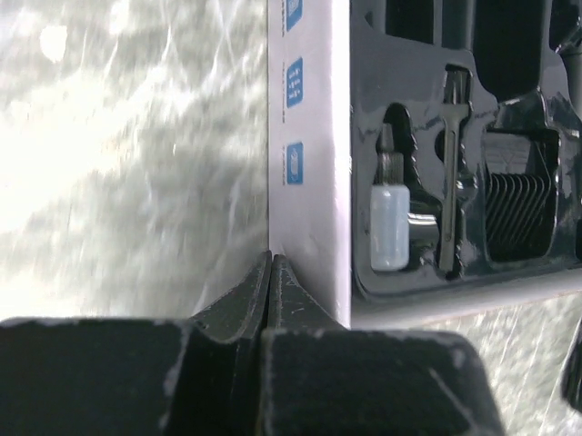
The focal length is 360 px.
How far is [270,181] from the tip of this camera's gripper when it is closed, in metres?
0.039

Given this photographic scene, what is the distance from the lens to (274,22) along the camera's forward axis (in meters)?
0.151

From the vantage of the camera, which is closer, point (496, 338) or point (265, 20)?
point (265, 20)

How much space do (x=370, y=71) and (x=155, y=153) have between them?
0.297 feet

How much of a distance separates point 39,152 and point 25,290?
0.173 feet

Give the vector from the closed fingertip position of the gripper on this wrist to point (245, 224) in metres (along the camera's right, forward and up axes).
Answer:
(-0.014, 0.016, 0.016)

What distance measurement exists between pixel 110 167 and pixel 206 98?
4.9 cm

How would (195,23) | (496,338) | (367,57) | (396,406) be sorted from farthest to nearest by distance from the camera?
(496,338) → (195,23) → (367,57) → (396,406)

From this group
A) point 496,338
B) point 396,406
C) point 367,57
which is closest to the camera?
point 396,406

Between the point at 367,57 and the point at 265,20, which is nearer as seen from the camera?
the point at 367,57

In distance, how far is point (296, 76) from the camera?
0.132 meters

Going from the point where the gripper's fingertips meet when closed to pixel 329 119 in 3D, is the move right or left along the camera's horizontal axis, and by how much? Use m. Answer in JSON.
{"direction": "right", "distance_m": 0.018}

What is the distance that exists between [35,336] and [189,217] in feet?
0.409

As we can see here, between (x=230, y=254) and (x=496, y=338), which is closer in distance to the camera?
(x=230, y=254)

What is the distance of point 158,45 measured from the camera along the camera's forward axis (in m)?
0.144

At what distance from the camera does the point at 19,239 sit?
0.132 m

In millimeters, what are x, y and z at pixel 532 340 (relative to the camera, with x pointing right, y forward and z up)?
(179, 259, -88)

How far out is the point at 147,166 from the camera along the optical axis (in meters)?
0.147

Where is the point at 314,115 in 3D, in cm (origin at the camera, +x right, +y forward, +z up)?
(0.8, 12.0, 3.5)

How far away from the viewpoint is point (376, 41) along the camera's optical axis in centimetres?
12.2

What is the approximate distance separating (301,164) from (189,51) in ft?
0.234

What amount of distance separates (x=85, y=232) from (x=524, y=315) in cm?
28.1

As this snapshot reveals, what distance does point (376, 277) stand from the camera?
125mm

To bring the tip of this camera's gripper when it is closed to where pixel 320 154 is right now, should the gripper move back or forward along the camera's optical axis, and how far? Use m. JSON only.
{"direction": "back", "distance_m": 0.032}

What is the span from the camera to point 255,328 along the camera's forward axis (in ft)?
0.245

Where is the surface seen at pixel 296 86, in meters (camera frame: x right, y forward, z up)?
(0.003, 0.132, 0.050)

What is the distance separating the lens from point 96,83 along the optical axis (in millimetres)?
137
